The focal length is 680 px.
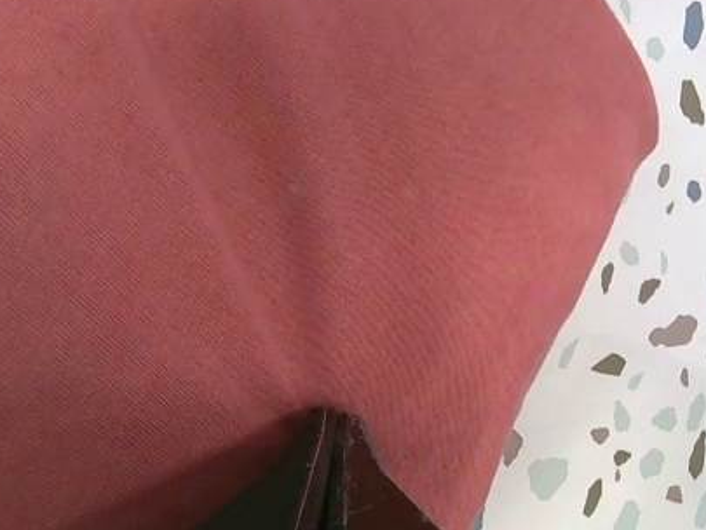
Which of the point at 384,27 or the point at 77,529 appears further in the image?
the point at 384,27

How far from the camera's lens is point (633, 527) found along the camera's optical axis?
0.247 meters

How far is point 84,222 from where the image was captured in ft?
0.391

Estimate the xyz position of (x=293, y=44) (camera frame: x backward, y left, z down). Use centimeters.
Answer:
(-14.0, 1.2, -4.4)

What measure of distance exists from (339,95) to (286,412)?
0.066 meters

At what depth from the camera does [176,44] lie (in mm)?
130

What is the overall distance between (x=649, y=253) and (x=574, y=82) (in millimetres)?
88

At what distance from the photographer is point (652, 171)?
9.06 inches

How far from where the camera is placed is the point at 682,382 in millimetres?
254

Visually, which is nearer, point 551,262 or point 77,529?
point 77,529

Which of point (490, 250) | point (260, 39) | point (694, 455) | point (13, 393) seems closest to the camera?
point (13, 393)

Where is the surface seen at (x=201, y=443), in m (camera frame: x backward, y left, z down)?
(-0.129, 0.029, 0.034)

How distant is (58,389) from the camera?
0.382 feet

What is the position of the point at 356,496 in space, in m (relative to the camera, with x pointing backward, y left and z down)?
(-0.093, 0.000, 0.032)

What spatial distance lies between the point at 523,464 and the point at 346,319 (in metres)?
0.101

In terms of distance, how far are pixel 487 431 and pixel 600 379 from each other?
0.277 feet

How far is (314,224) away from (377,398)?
3.9 centimetres

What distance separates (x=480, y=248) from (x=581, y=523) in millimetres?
128

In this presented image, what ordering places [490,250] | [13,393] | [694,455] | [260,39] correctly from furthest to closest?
[694,455]
[490,250]
[260,39]
[13,393]

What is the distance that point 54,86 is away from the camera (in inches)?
4.67

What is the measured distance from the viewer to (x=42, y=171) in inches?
4.60

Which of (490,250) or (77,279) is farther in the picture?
(490,250)

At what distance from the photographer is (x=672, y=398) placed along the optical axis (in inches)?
9.90
